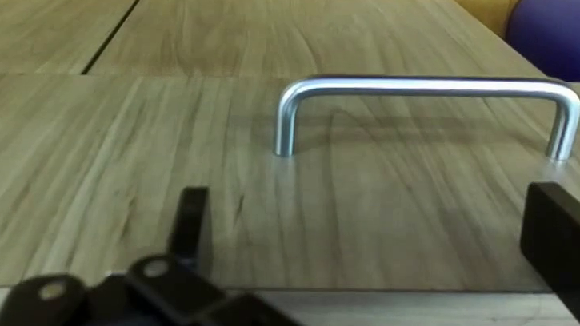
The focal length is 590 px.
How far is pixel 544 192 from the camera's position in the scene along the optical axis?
0.16 m

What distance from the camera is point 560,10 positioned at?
766mm

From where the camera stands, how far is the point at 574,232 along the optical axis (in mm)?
139

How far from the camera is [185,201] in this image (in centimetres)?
14.4

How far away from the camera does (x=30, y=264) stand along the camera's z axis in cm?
17.9

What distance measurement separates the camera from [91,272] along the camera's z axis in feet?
0.58
